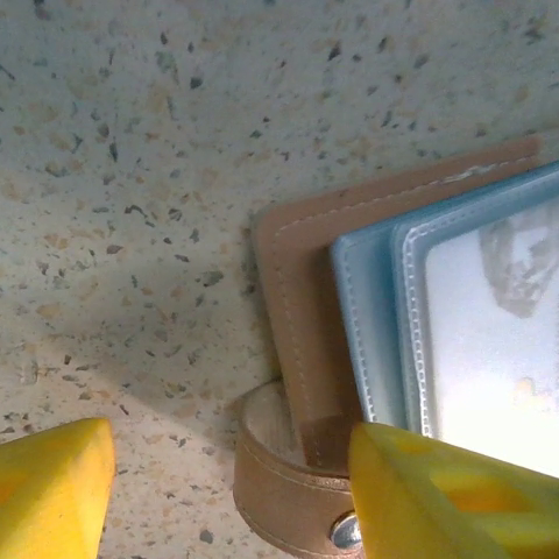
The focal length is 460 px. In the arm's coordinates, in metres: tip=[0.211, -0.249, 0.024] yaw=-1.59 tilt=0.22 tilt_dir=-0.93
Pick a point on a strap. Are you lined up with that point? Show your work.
Strap: at (288, 495)
Spot straight below the gripper: (225, 427)
Gap right in the picture ≈ 0.010 m
Gap up in the picture ≈ -0.007 m
Picture right, in the arm's axes = (cos(yaw), sin(yaw)) = (cos(-1.59), sin(-1.59)) = (-0.019, -1.000)
Picture up, in the arm's axes = (-sin(yaw), cos(yaw)) = (1.000, -0.019)
Move = gap right × picture right + gap up × picture up = 0.010 × (-0.019, -1.000) + (-0.007) × (1.000, -0.019) = (-0.007, -0.010) m
Target = tip + move = (0.211, -0.249) + (-0.007, -0.010) = (0.204, -0.259) m
Length of the move = √((-0.007)² + (-0.010)²) = 0.012 m
Lined up (within 0.02 m)? 0.012 < 0.02, so yes
